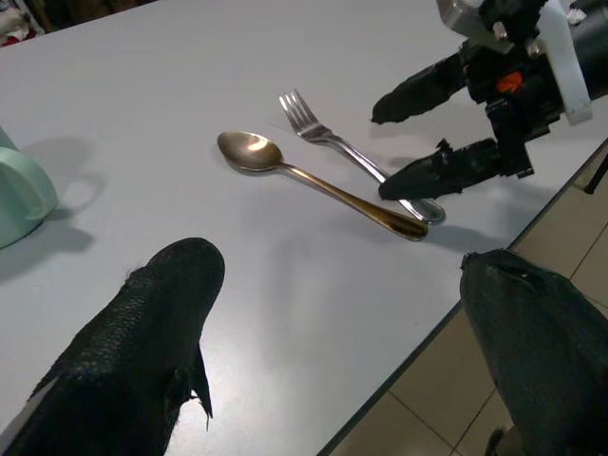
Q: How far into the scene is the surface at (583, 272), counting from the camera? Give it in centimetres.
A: 100.6 cm
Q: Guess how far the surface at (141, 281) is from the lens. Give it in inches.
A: 2.9 in
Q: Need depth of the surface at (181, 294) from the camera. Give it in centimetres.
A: 7.7 cm
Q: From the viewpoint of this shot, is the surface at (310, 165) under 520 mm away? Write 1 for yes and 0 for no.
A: 1
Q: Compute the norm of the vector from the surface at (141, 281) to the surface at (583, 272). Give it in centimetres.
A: 119.9 cm
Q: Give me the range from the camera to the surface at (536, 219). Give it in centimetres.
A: 27.3 cm
